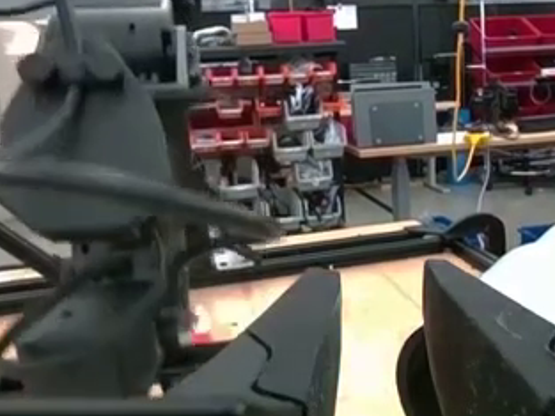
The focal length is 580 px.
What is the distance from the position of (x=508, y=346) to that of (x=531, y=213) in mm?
3017

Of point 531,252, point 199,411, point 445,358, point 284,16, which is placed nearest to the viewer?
point 199,411

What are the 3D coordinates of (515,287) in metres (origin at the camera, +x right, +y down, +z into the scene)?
(0.111, 0.037, 0.261)

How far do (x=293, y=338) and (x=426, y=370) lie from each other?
0.243m

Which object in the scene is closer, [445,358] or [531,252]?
[445,358]

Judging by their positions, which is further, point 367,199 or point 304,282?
point 367,199

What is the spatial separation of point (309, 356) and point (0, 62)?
4.178m

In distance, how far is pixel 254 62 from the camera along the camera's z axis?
6.236ft

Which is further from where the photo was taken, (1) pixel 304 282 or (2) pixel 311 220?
(2) pixel 311 220

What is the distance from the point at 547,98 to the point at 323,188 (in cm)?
145.9

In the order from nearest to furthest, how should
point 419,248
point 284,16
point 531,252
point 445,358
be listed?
point 445,358 < point 531,252 < point 419,248 < point 284,16

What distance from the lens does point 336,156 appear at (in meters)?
1.929

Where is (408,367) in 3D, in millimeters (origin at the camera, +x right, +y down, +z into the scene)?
(66, 80, 286)

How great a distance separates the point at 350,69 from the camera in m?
2.747

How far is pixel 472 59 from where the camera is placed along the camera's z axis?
2.920m

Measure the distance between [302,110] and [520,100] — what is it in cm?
130.9

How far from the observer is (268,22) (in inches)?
74.06

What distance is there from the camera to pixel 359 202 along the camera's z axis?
8.374ft

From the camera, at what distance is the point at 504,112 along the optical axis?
240.1 cm

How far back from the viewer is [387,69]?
9.228 feet

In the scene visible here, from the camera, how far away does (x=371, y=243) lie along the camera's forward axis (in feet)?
2.534

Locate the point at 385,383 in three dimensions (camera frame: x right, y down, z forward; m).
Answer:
(0.094, 0.151, 0.496)

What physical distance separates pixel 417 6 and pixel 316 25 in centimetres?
124.9
